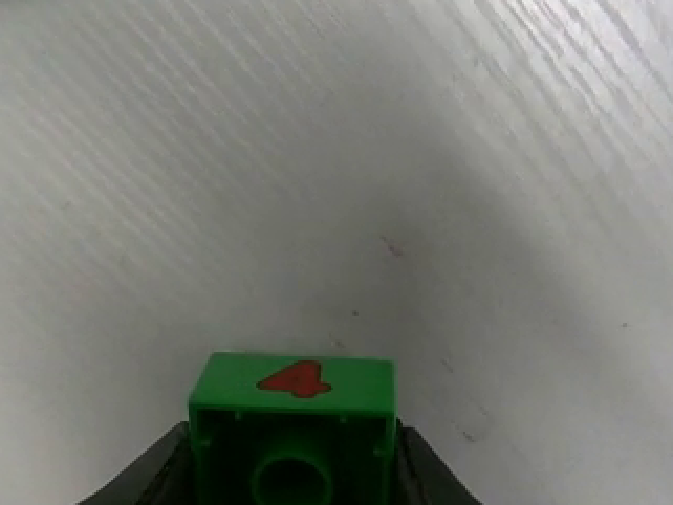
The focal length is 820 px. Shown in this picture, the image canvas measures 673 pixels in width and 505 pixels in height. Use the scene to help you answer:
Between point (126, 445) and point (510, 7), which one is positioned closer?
point (510, 7)

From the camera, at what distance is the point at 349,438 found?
5.32 inches

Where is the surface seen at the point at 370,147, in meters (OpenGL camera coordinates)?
(0.006, 0.018, -0.149)

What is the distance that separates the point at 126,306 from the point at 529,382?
80mm

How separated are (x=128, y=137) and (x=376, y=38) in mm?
48

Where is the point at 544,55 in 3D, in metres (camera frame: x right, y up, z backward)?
(0.035, 0.033, -0.143)

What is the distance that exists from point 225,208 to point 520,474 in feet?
0.258

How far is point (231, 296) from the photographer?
158 mm

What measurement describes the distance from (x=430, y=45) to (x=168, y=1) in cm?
4.6

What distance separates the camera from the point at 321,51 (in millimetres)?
146

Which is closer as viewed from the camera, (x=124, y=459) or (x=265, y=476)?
(x=265, y=476)

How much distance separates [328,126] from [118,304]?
0.054 meters

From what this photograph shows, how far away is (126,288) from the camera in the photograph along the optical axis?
160 mm

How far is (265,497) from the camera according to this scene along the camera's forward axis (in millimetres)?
131

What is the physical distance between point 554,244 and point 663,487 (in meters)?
0.056

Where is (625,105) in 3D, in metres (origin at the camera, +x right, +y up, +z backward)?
(0.049, 0.025, -0.144)

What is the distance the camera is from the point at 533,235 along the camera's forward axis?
0.151 meters

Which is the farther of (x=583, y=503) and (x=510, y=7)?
(x=583, y=503)

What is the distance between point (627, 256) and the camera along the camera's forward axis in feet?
0.493

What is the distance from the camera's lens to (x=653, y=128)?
0.475 ft

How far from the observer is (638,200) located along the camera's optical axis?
0.485ft
